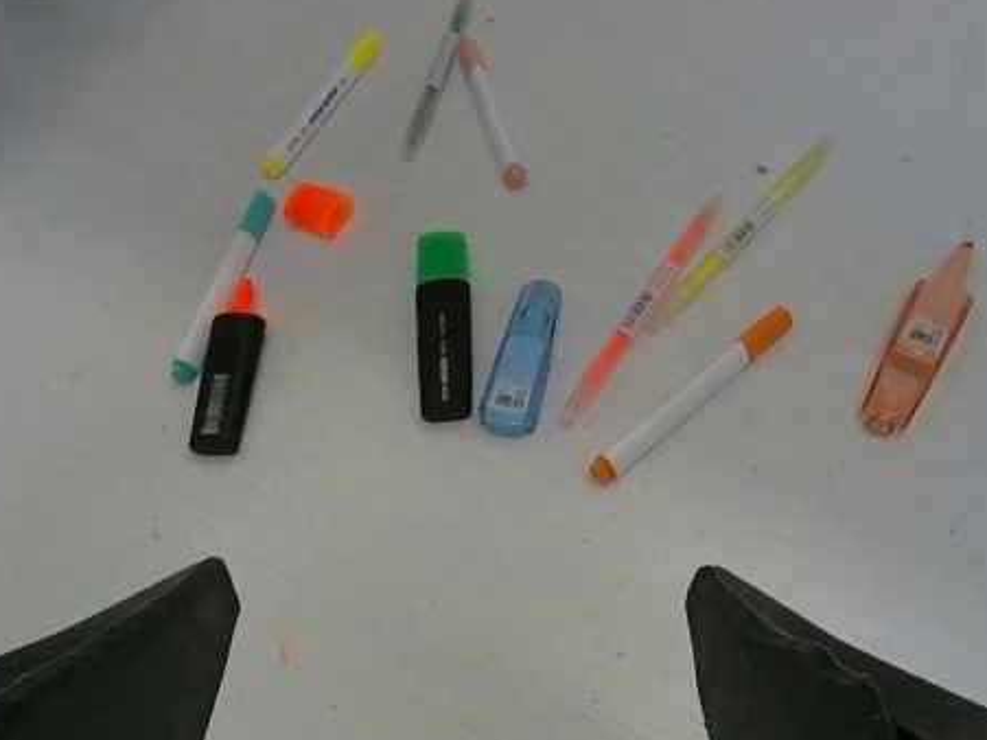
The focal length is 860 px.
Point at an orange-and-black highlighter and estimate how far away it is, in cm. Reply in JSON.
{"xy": [228, 373], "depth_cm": 41.7}
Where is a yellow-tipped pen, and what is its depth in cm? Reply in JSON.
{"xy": [322, 103], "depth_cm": 51.4}
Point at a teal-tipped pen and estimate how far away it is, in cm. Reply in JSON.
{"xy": [224, 285], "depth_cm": 45.4}
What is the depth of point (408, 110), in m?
0.504
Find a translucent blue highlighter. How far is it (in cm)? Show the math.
Pixel: (526, 357)
Endpoints: (497, 352), (550, 365)
Size in pixels = sqrt((550 - 497)^2 + (365 - 352)^2) = 55 px
Physical size: about 2.6 cm
Distance = focal length * physical size / size in pixels = 860 * 2.6 / 55 = 40.7 cm
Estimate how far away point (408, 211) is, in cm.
46.8
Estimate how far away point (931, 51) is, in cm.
47.5
